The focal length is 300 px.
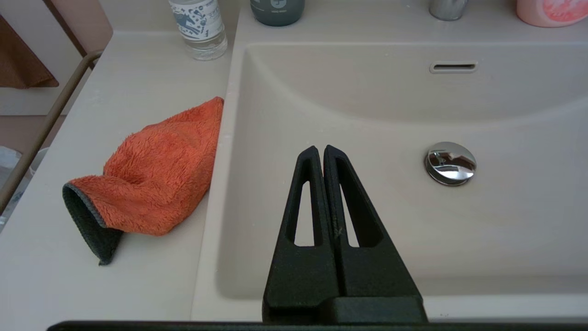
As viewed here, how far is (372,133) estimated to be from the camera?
457 mm

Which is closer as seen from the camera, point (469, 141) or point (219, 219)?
point (219, 219)

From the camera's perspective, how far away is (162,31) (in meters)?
0.57

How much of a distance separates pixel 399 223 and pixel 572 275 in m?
0.19

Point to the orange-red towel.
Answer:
[154,167]

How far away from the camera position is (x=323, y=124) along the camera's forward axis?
468mm

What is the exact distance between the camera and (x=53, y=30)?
587 millimetres

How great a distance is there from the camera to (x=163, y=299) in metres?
0.31

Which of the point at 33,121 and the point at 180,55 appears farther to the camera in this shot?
the point at 33,121

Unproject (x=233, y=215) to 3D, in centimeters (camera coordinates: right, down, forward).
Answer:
(-6.0, 4.4, 28.7)

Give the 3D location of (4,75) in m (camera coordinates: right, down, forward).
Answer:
(-0.652, -0.212, 0.656)

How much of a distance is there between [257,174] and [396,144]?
0.22 metres

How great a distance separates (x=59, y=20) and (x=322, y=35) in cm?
52.8

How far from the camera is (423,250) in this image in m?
0.34

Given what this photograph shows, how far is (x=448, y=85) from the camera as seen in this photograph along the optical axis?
47.2 centimetres

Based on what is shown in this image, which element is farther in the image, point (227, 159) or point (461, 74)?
point (461, 74)

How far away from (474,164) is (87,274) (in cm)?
50.2

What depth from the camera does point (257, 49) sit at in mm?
445
